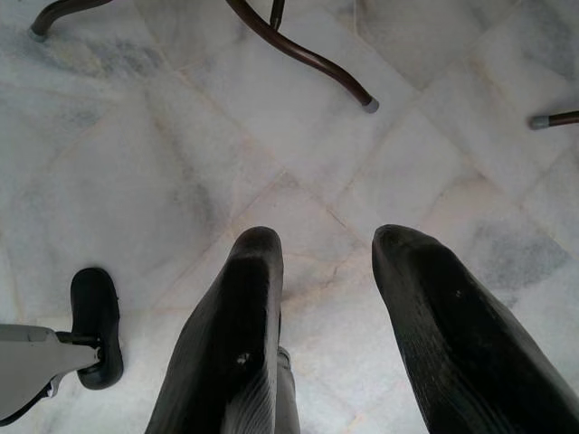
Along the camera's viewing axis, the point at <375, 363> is 64.0 centimeters out.
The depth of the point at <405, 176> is 68.8 centimeters.
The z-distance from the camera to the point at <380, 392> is 63.5 centimeters.
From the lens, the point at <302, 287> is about 64.9 centimeters away.
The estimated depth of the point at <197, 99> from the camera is 68.0 centimeters.
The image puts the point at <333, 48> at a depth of 71.4 centimeters.
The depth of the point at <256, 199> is 66.4 centimeters.
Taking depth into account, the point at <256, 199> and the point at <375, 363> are 36.0 centimeters apart.
